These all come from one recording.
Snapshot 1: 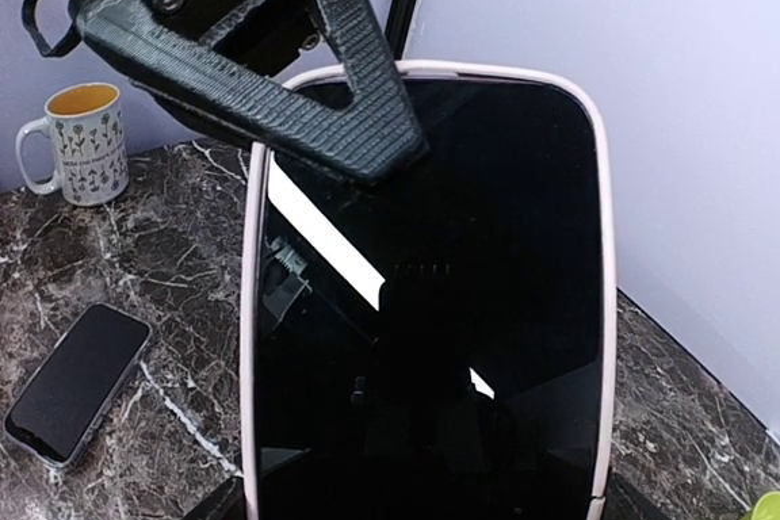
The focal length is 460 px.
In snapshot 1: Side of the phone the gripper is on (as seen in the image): right
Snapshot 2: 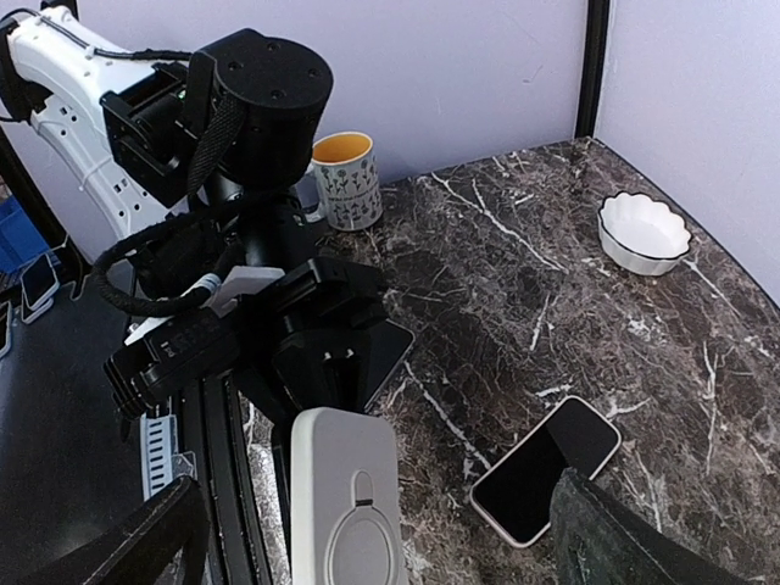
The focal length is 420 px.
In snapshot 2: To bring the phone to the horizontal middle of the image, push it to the left.
